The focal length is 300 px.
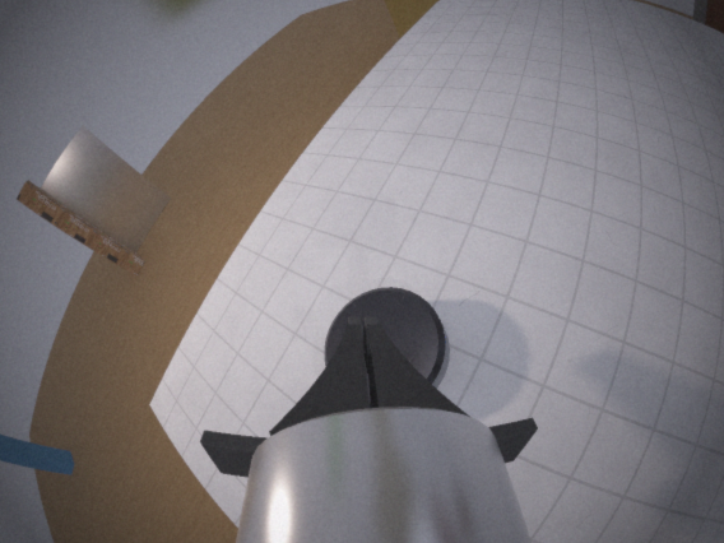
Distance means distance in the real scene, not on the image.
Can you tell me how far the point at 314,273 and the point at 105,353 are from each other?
2.715 meters

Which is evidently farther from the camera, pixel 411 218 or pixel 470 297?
pixel 411 218

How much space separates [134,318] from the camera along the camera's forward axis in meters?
1.831

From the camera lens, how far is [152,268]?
78.57 inches

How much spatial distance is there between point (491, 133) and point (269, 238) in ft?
0.883

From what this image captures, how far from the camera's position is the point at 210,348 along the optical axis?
0.294 meters

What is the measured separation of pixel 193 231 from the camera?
1941 mm

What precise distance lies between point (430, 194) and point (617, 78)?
0.329m

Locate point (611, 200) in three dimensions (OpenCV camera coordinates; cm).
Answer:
(21.8, -5.9, 19.8)

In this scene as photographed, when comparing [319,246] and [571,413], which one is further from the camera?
[319,246]

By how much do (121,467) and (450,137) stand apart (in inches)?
96.28

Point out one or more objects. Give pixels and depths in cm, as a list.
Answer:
- can [402, 326]: 19.3 cm

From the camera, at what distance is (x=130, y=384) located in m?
1.549

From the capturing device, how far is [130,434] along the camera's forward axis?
1365 millimetres

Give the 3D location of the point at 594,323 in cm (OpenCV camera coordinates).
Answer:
(16.7, 3.8, 17.1)

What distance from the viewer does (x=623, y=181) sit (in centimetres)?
19.8

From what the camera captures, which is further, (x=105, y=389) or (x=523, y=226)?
(x=105, y=389)

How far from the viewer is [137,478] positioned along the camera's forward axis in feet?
3.925
